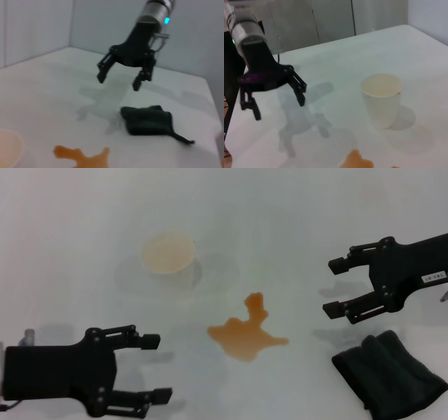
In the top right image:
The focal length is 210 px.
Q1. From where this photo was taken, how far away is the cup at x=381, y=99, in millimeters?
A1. about 355 millimeters

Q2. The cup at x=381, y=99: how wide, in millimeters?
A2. about 65 millimeters

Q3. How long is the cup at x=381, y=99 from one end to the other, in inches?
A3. about 4.0 inches

